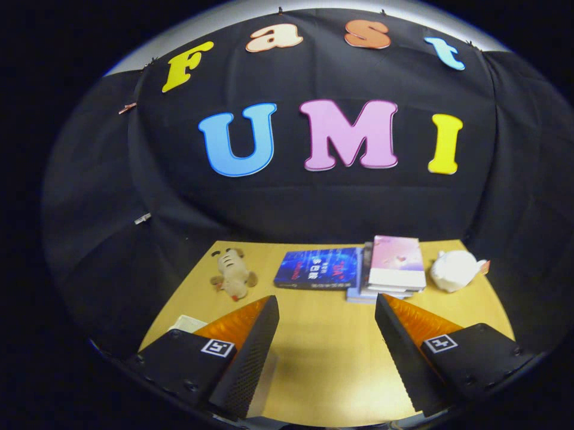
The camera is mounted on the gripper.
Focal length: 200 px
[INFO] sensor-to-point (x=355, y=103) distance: 22.3 inches.
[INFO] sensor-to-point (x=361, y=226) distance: 31.0 inches.
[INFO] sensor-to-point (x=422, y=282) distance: 15.6 inches.
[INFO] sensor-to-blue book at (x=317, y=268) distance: 23.5 inches.
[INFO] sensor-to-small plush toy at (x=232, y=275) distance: 24.3 inches.
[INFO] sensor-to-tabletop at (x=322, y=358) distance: 13.4 inches.
